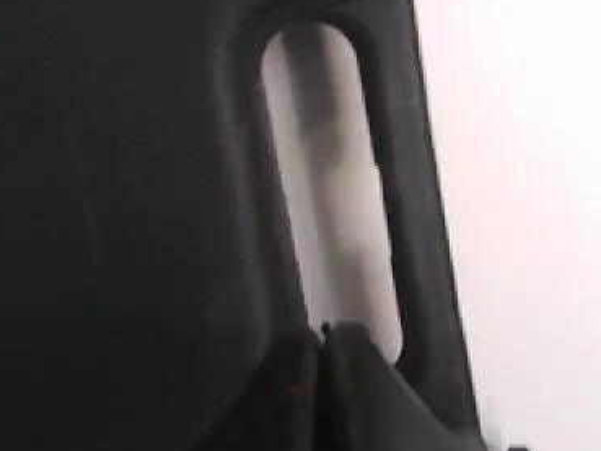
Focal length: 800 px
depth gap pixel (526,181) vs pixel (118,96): 60 mm
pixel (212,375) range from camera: 171 mm
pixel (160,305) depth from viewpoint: 169 mm
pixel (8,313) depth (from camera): 170 mm
